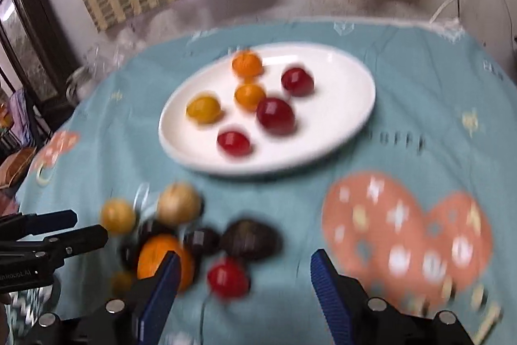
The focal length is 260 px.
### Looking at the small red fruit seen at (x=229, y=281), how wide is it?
2.6 cm

